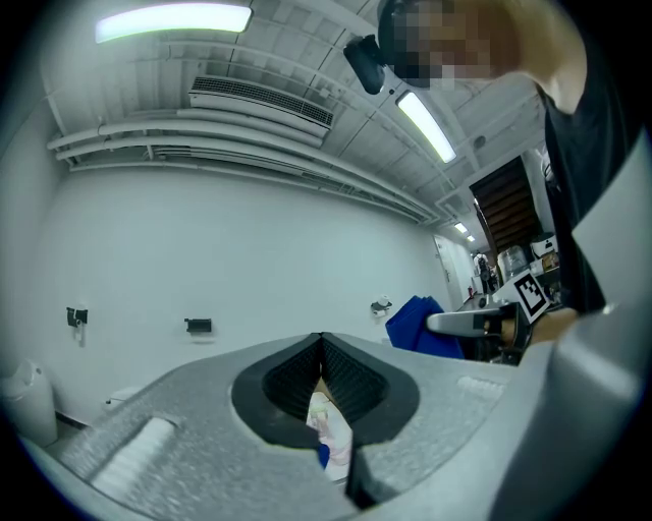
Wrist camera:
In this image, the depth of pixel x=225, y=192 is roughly 1.35 m.
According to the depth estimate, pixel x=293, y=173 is 1.69 m from the camera.
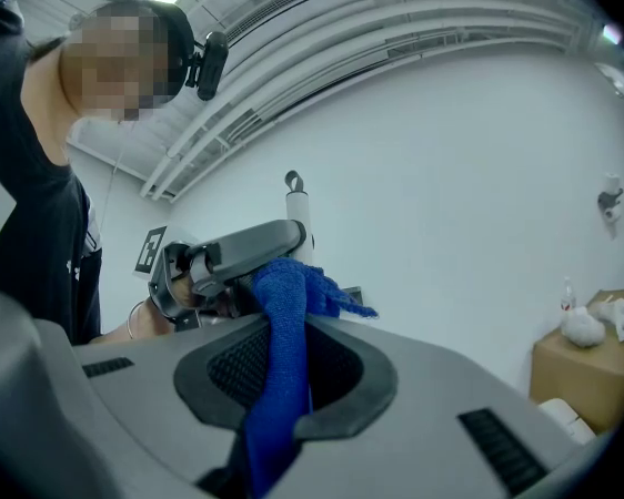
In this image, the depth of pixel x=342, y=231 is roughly 0.86 m.
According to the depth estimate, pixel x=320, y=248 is 0.89 m from the camera.
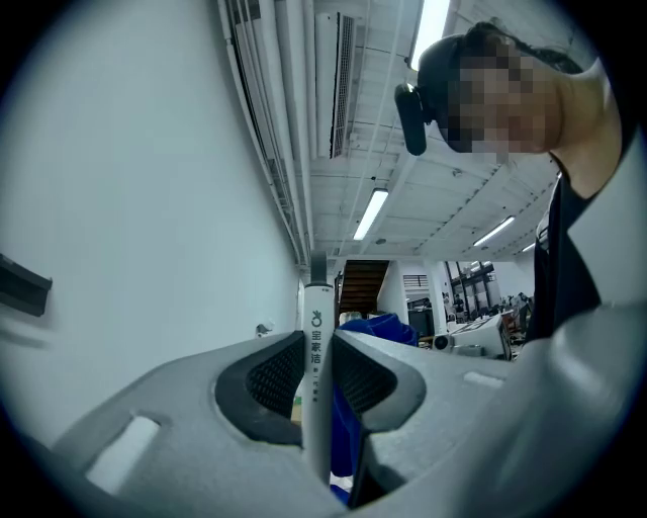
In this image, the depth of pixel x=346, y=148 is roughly 1.54 m.
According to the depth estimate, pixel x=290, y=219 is 2.40 m from the camera.
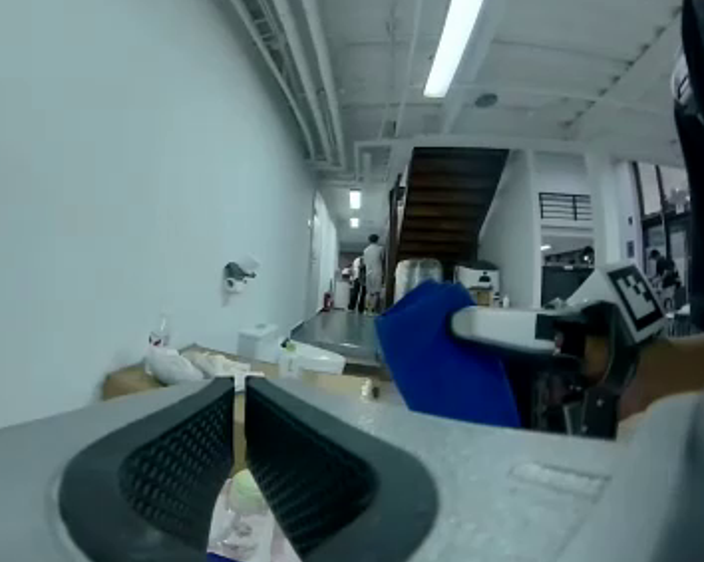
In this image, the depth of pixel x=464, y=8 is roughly 1.37 m.
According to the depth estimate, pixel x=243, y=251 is 1.85 m from the camera.
